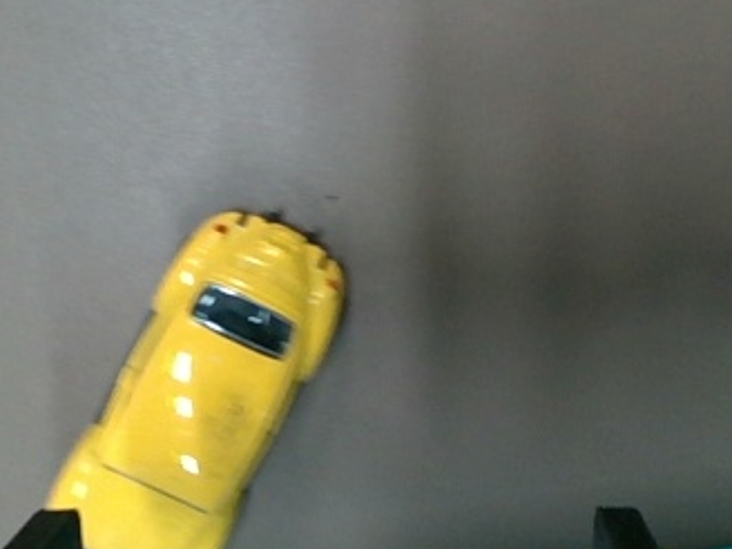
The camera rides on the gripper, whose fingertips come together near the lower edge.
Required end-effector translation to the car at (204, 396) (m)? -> left by 0.04; up by 0.01; forward by 0.04
